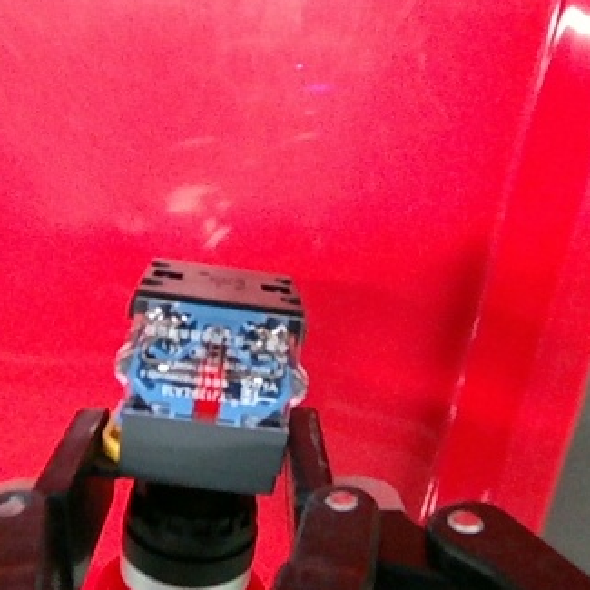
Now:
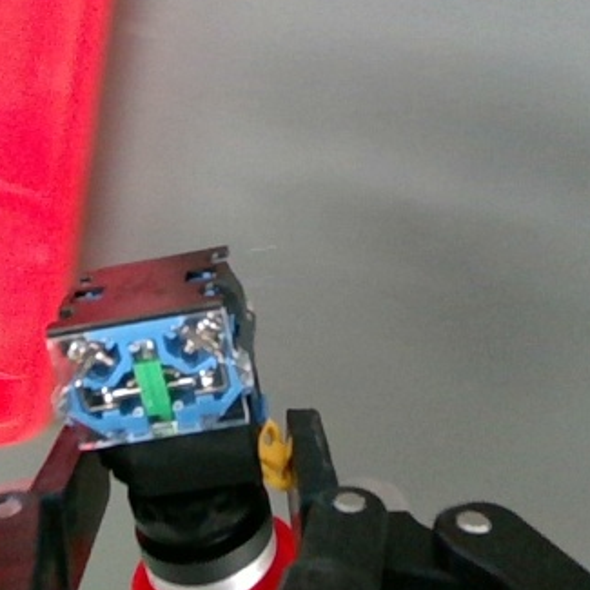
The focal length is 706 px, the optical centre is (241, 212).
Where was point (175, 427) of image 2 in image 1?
moved
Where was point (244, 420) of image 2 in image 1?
moved
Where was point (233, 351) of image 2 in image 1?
moved
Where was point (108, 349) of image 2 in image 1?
moved
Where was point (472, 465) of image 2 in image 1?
out of view
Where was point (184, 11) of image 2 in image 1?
out of view
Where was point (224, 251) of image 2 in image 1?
moved
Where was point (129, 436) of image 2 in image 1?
moved
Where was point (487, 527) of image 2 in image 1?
on the gripper
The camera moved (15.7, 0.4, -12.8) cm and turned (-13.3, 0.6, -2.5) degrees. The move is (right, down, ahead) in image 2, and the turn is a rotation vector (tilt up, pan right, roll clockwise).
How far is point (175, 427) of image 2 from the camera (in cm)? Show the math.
Same point in image 1: it moved, so can't triangulate
Estimated depth ≈ 13.5 cm
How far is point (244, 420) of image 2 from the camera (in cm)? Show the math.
Same point in image 1: it moved, so can't triangulate
Estimated depth ≈ 13.6 cm
